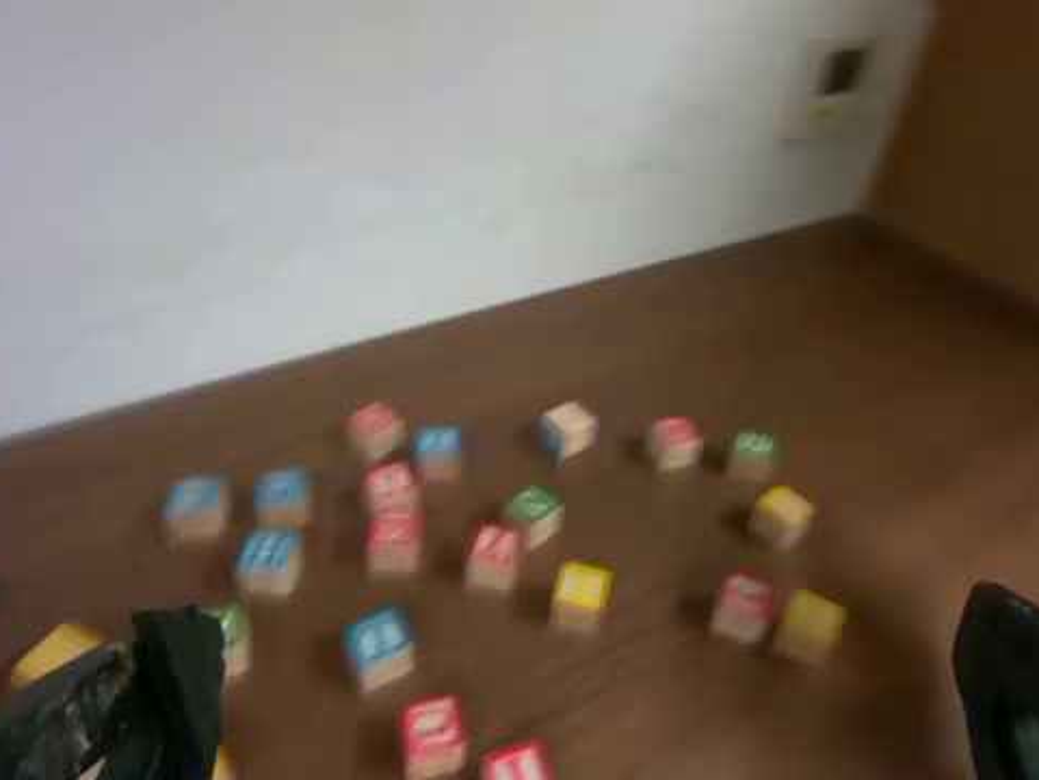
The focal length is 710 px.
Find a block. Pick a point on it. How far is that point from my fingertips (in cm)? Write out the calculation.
Where the fingertips would meet: pixel (559, 640), depth ≈ 9.5 cm
Block: pixel (431, 722), depth ≈ 38.3 cm
Ahead = object depth − fingertip depth = 38.3 − 9.5 = 28.8 cm
Right of the fingertips ≈ -7.2 cm
Down from the fingertips ≈ 14.7 cm
Total distance = √(ahead² + right² + down²) = √(28.8² + (-7.2)² + 14.7²) = 33.1 cm
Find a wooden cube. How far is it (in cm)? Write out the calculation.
Position in the image: (568, 423)
Edges: (542, 442), (594, 416)
Apparent size = √((594 − 542)² + (442 − 416)²) = 58 px
Real size ≈ 4.9 cm
Depth = focal length × real size ÷ apparent size = 710 × 4.9 ÷ 58 = 60.0 cm
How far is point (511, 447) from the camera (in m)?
0.600
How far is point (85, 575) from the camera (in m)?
0.462
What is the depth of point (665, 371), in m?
0.709
